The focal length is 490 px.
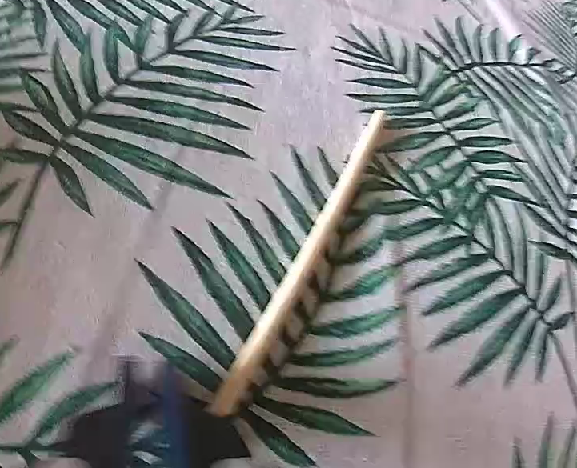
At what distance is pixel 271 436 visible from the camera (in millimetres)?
125

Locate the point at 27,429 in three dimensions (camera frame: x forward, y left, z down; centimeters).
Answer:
(10.8, 6.5, 5.2)

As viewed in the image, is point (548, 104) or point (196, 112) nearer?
point (196, 112)

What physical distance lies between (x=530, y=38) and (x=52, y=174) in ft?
0.93

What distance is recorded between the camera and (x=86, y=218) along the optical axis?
141 mm

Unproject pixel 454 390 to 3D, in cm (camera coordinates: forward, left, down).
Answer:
(14.4, -5.4, 4.7)

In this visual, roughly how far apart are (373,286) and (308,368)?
0.03 meters

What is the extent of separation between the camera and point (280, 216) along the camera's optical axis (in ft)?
0.52

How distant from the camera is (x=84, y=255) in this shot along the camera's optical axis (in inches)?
5.31

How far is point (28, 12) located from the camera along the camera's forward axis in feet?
0.59

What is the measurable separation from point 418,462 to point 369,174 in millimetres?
97

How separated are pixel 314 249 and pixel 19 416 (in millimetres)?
98

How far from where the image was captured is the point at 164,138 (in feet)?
0.53

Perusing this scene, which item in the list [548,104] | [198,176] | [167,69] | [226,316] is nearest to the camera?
[226,316]

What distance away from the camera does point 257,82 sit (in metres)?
0.19

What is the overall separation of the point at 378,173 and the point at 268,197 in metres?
0.04

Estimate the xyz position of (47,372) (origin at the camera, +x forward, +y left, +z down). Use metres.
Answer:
(0.116, 0.063, 0.037)

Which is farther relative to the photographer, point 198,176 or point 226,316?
point 198,176

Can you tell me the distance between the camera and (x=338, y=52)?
20.7cm

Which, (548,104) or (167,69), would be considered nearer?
(167,69)

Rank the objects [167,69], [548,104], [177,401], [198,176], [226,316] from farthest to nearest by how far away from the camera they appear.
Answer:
[548,104], [167,69], [198,176], [226,316], [177,401]

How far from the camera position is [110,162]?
0.500 feet

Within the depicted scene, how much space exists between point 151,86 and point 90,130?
0.03 m
